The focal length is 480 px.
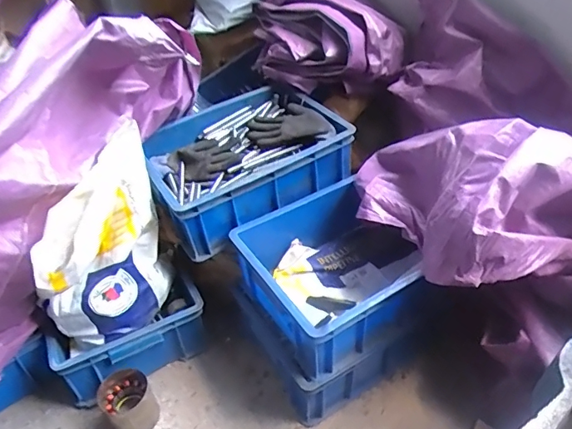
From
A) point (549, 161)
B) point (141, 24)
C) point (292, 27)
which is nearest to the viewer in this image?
point (549, 161)

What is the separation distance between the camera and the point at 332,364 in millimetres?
810

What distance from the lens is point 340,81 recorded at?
107.0 cm

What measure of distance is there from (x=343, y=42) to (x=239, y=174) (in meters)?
0.343

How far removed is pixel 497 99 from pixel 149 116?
711mm

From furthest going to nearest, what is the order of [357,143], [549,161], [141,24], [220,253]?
[357,143], [220,253], [141,24], [549,161]

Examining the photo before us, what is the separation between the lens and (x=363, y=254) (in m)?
1.014

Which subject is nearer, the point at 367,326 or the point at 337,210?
the point at 367,326

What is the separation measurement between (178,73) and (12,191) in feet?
1.239

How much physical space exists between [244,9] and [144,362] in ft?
2.900

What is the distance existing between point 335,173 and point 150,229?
387mm

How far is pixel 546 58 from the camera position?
926mm

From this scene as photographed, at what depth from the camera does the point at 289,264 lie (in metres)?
0.992

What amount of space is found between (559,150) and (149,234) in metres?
0.690

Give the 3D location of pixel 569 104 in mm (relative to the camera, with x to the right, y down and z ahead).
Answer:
(556, -216, 936)

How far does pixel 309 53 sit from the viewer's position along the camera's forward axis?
1045 mm

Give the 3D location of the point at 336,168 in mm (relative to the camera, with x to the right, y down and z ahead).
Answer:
(104, -95, 990)

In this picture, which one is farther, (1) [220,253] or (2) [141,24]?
(1) [220,253]

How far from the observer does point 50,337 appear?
3.170 feet

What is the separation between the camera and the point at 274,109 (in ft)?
3.610

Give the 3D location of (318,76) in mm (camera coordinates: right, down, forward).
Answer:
(70, -293, 1020)

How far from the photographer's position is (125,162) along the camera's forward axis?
0.832 meters

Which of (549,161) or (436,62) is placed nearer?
(549,161)
